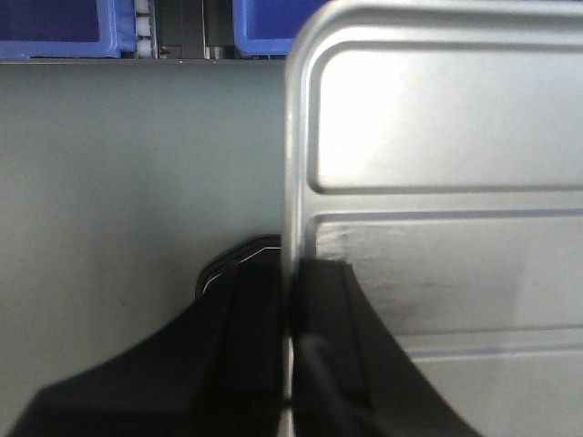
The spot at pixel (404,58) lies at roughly 0.122 m from the camera.
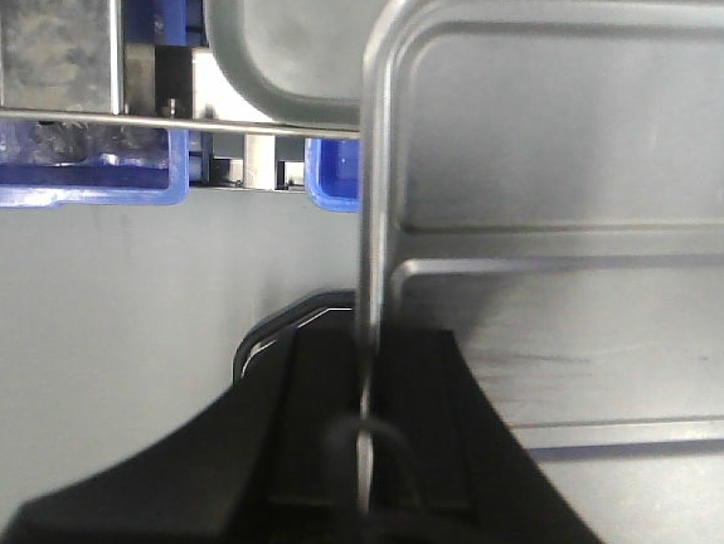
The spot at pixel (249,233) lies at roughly 0.951 m from the camera.
